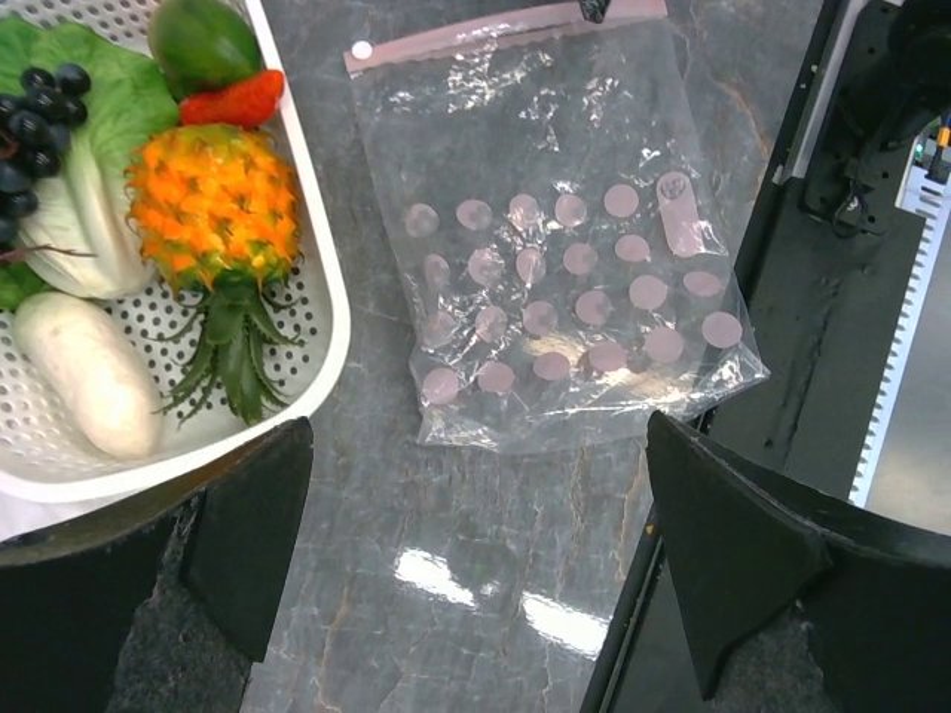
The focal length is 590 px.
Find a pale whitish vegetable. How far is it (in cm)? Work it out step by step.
Location: (78, 348)
Edge pixels: (37, 295), (154, 450)
Size in the image = √((154 - 37)² + (450 - 295)²) = 194 px
True size ≈ 12.6 cm
Depth = focal length · true size / size in the image = 590 · 12.6 / 194 = 38.3 cm
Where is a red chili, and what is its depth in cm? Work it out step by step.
Location: (245, 104)
Edge pixels: (228, 87), (242, 127)
Size in the image = √((242 - 228)² + (127 - 87)²) = 42 px
True size ≈ 2.4 cm
Depth = focal length · true size / size in the image = 590 · 2.4 / 42 = 33.7 cm
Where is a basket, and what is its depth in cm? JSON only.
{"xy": [51, 464], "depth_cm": 35.3}
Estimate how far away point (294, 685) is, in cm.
39.5
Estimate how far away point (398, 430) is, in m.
0.42
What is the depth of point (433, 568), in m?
0.41
